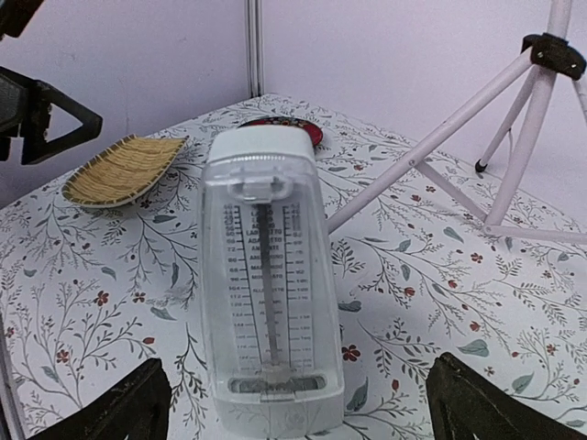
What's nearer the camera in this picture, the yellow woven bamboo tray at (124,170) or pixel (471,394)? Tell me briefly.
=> Pixel (471,394) is the nearer one.
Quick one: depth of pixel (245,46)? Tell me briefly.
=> Roughly 0.717 m from the viewpoint.
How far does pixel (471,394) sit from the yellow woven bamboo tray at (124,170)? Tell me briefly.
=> It comes to 0.529 m.
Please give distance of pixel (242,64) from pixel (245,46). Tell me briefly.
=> They're about 0.050 m apart.
